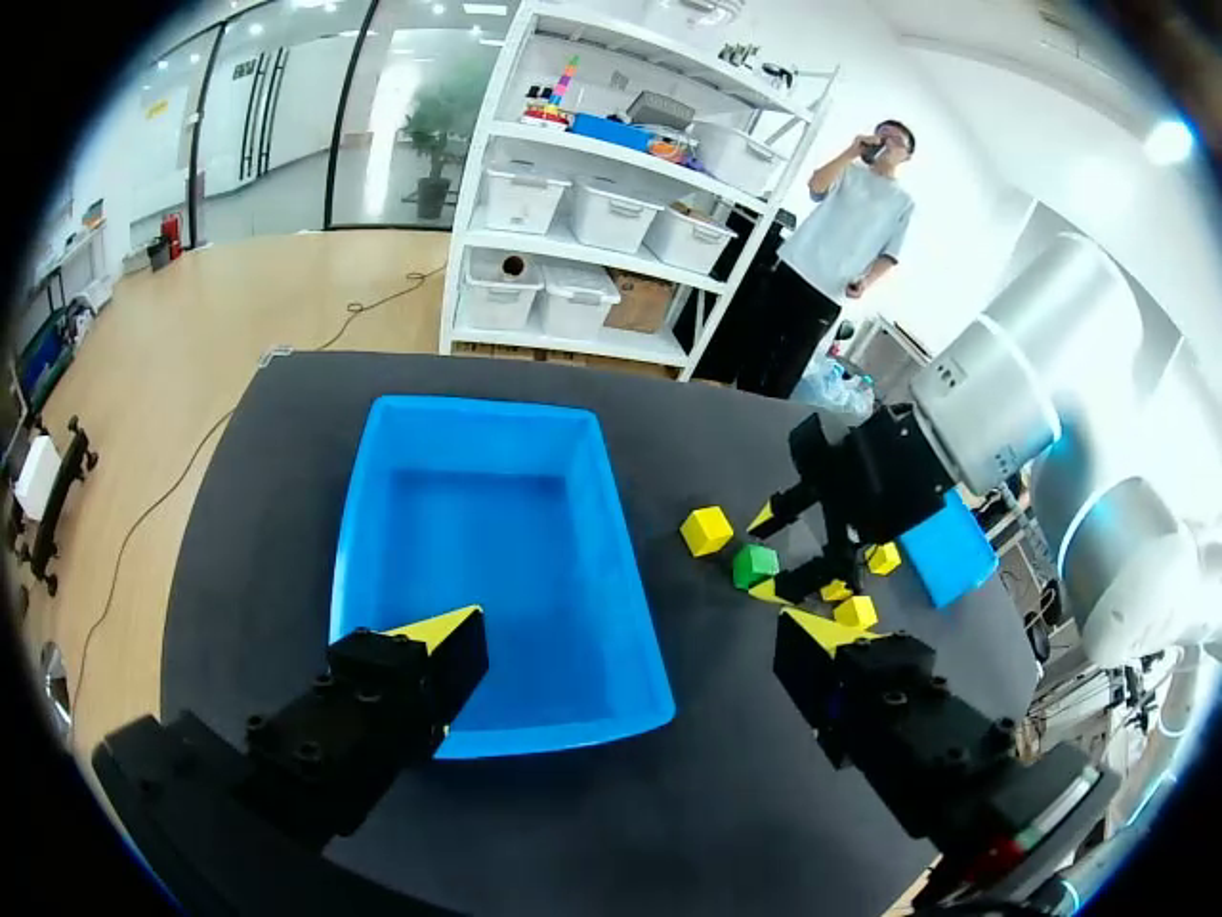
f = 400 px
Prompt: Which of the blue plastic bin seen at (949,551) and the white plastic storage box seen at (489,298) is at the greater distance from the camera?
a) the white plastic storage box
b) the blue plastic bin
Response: a

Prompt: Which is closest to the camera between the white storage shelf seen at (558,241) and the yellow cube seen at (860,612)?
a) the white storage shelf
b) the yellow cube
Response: b

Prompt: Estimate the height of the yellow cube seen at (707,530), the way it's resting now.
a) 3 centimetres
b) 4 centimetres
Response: a

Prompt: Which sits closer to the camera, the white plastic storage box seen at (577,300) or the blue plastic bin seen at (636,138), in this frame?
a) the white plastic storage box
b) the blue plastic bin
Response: b

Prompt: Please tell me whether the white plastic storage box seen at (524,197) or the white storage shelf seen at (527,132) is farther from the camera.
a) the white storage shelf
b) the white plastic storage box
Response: b

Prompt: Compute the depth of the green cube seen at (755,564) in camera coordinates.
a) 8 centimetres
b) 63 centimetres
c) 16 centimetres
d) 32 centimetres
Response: d

